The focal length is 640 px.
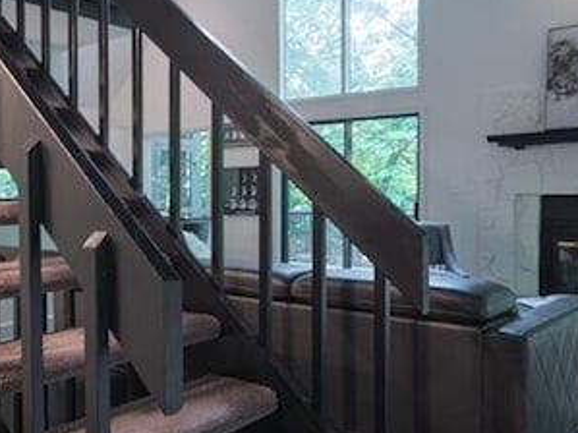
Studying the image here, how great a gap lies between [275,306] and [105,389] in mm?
1709

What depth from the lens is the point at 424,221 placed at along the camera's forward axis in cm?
604

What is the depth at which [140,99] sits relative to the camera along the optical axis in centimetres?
232

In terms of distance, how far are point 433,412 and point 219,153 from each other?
1226 millimetres

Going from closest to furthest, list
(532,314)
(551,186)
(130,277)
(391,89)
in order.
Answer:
(130,277), (532,314), (551,186), (391,89)

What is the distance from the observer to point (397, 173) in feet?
21.5

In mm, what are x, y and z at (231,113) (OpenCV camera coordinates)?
(-146, -264, 1597)

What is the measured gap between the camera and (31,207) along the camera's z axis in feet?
3.50

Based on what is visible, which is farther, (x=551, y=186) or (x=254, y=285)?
(x=551, y=186)

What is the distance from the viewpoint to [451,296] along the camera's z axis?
2236 millimetres

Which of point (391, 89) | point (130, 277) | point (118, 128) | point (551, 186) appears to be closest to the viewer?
point (130, 277)

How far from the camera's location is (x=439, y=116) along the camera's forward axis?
611 cm

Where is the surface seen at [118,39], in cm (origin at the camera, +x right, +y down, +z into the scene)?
(-196, -206, 726)

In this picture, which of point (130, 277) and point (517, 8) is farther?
point (517, 8)

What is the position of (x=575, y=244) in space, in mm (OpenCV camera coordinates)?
(2406, 222, 5407)

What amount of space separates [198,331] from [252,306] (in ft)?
3.08

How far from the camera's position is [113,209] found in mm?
970

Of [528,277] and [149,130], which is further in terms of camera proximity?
[149,130]

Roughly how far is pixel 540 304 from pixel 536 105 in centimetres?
346

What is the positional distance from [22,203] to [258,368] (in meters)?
0.99

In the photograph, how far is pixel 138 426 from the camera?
5.08 ft

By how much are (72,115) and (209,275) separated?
779 mm

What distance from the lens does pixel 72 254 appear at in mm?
1016
